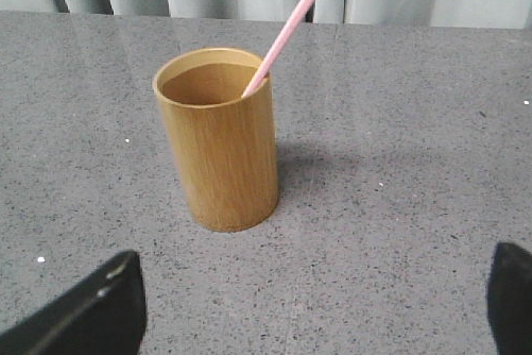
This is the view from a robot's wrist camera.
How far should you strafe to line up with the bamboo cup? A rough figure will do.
Left by 7 cm.

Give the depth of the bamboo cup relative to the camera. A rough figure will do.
About 36 cm.

